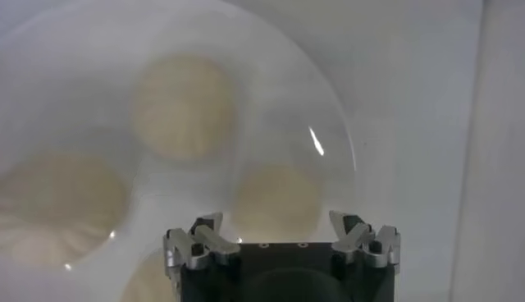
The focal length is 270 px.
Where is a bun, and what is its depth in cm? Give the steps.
Position in the image: (277, 199)
Edges: (235, 203), (321, 203)
Span in pixels = 321 - 235 = 86 px
Real span ≈ 8.0 cm
Depth = focal length · real span / span in pixels = 270 · 8.0 / 86 = 25.1 cm
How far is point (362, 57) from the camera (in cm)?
26.4
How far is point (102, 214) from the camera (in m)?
0.210
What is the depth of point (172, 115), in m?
0.222
